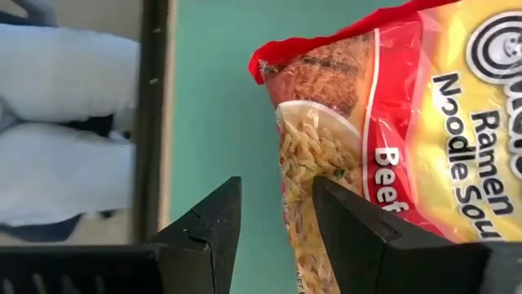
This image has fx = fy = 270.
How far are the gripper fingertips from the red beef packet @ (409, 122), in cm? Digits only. 5.4
